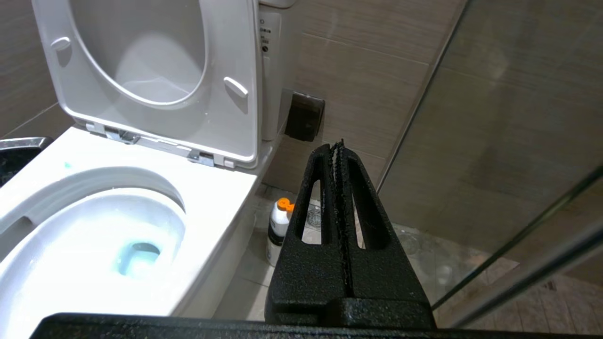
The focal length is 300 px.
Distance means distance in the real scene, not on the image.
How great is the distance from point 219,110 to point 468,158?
63.5 centimetres

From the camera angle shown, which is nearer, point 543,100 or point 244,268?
point 543,100

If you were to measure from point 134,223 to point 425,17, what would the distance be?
742mm

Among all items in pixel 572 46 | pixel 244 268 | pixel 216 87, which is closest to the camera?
pixel 216 87

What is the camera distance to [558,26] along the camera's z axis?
553mm

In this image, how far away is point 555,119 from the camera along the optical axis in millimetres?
664

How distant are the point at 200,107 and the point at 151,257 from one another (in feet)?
1.211

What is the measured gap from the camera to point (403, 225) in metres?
1.011

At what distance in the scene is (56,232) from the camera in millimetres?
556

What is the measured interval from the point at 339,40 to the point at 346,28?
1.15 inches

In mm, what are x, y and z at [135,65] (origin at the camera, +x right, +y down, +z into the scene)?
(-297, -184, 535)

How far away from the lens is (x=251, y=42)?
436mm

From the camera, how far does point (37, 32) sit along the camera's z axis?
0.756 m

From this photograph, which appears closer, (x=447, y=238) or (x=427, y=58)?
(x=427, y=58)

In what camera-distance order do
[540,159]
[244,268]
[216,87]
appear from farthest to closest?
[244,268]
[540,159]
[216,87]

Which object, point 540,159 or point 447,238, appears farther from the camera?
point 447,238

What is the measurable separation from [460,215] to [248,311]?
26.76 inches

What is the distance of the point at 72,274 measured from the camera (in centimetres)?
56.3

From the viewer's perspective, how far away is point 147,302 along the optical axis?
1.371ft

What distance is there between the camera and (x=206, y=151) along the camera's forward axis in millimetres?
575

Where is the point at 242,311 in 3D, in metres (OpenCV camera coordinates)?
(-0.165, 0.387, 0.818)

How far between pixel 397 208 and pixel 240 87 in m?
0.677

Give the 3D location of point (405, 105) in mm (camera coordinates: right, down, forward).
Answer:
(252, -157, 750)
